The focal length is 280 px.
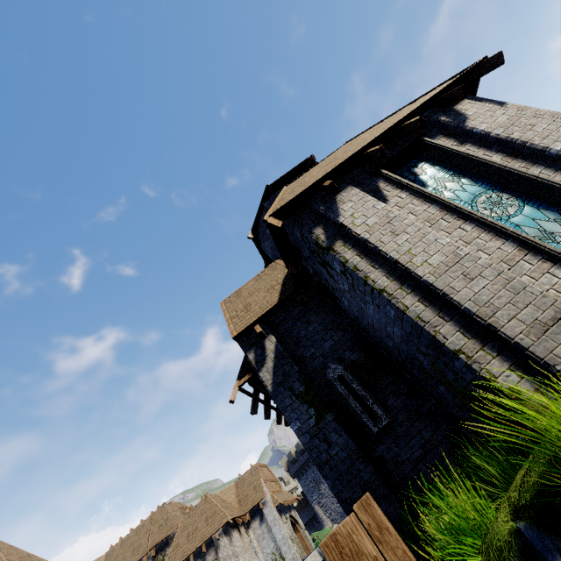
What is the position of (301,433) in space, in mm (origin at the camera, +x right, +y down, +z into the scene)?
(497, 3687, 6762)

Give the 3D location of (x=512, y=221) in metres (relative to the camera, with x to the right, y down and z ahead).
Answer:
(4.38, -1.12, 5.30)

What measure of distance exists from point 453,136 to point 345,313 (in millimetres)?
5157

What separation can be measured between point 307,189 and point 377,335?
12.8 feet

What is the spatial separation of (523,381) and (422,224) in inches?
118

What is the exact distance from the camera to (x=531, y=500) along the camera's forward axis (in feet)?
8.54

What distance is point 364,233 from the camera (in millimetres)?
5680

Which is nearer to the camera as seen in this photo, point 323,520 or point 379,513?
point 379,513

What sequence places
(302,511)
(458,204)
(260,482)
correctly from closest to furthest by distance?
1. (458,204)
2. (260,482)
3. (302,511)

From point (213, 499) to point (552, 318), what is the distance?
31.8 metres

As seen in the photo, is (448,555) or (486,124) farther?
(486,124)

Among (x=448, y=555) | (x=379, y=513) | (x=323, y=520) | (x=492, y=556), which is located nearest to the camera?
(x=492, y=556)

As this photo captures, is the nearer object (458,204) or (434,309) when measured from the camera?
(434,309)

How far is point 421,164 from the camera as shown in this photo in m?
6.82

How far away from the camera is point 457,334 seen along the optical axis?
4.33 meters

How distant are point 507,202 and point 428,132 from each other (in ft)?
9.18

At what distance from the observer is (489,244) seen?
16.4 feet

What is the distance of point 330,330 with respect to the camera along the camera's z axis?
8.20 meters

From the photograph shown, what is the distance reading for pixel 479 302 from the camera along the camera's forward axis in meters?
4.30

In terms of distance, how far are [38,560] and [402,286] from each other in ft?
153

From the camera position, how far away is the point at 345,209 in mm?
6207

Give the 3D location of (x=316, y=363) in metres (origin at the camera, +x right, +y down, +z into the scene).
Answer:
(1.01, 2.30, 7.79)

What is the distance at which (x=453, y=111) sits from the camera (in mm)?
6918
